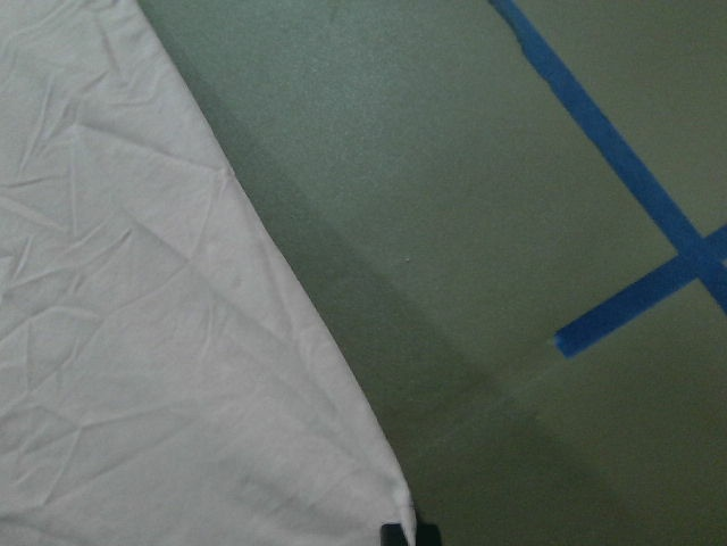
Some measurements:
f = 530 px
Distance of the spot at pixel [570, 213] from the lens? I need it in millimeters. 192
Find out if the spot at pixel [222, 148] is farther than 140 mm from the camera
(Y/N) Y
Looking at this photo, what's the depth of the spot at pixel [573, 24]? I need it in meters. 0.205
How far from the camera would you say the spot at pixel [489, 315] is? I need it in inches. 7.4
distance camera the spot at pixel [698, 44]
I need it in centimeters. 19.8
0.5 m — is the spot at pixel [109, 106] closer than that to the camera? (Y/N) Y
